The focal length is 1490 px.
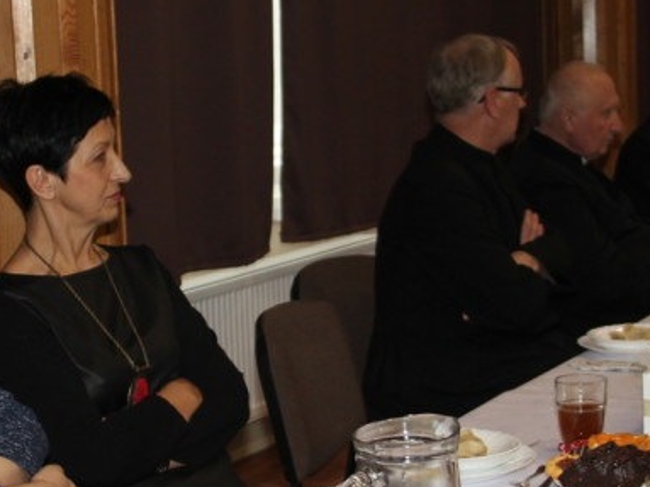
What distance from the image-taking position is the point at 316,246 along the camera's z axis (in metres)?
5.36

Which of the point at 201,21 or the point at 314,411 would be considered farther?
the point at 201,21

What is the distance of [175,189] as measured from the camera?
4.45 m

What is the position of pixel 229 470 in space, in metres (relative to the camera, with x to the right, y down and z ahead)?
(-0.18, 0.43, 2.77)

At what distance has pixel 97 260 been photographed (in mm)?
2776

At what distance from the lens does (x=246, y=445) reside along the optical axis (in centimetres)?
508

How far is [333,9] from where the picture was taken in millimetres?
5145

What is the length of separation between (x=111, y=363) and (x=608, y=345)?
0.98m

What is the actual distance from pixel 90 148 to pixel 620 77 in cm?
499

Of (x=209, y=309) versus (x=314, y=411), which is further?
(x=209, y=309)

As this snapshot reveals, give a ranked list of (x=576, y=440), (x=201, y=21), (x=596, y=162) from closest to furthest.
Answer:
1. (x=576, y=440)
2. (x=201, y=21)
3. (x=596, y=162)

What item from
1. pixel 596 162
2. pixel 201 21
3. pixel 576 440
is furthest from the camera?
pixel 596 162

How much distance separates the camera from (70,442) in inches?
97.3

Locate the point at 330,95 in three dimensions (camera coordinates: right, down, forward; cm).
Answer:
(2, -50, 516)

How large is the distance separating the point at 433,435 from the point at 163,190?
309cm

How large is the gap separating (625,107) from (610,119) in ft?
10.8

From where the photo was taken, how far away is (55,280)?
2646mm

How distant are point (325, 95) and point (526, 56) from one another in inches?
74.9

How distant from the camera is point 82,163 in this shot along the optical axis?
2692 millimetres

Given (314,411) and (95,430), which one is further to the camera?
(314,411)

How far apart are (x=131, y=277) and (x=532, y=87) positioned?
440 cm

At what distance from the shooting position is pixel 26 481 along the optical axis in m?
2.25

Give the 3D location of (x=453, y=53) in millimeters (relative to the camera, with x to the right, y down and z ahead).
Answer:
(323, -476, 3812)
